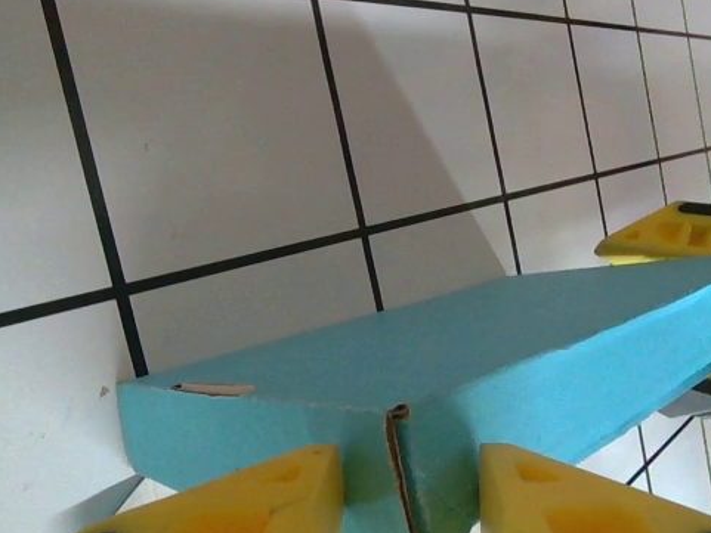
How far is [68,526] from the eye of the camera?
173mm

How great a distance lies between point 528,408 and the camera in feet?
0.348

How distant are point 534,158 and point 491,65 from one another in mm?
58

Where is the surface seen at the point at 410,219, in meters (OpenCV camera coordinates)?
(0.025, -0.021, 0.263)

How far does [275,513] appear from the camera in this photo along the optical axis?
0.070 meters

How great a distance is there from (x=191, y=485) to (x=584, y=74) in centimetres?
34.2

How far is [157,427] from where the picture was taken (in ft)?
0.521

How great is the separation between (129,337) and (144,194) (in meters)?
0.046

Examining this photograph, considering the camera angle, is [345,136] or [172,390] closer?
[172,390]

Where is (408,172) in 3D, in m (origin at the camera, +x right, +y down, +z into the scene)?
(0.024, -0.043, 0.265)

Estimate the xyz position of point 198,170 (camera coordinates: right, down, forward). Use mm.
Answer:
(-53, -33, 204)

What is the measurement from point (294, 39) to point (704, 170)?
41.3 cm

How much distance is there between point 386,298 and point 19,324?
136mm

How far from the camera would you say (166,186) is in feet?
0.645

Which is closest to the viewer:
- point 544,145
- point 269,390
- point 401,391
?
point 401,391

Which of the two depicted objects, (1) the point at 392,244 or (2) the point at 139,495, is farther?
(1) the point at 392,244

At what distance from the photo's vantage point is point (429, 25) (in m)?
0.279

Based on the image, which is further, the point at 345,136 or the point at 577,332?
the point at 345,136

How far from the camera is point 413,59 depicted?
0.888 ft

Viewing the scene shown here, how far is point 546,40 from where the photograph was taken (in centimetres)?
34.2

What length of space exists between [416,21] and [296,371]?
0.200 meters

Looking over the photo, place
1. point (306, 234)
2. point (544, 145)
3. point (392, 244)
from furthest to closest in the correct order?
point (544, 145) > point (392, 244) > point (306, 234)

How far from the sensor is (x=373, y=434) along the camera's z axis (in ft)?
0.291
